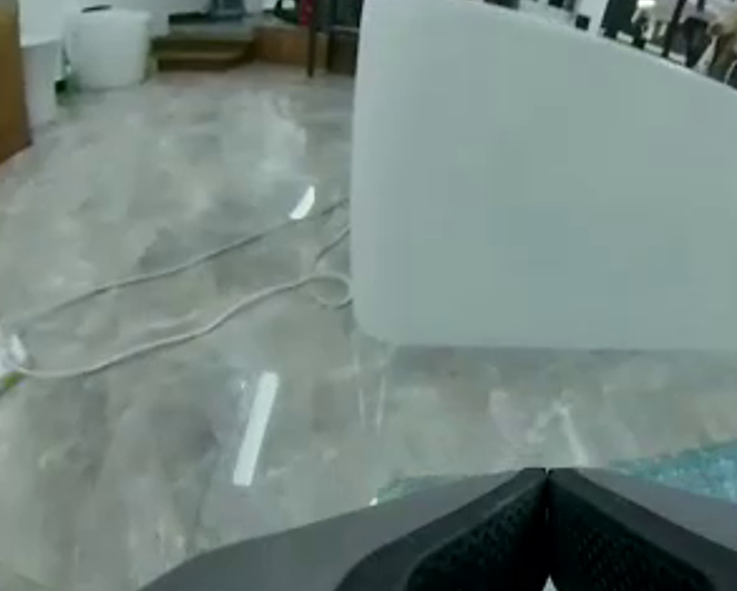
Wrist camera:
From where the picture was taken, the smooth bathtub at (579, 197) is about 49.3 centimeters away.
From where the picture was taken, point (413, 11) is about 39.8 centimeters away.
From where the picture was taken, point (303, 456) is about 56.8 centimeters away.
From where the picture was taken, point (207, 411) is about 63.0 centimeters away.
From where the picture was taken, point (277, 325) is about 77.8 centimeters away.
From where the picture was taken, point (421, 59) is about 42.9 centimeters away.
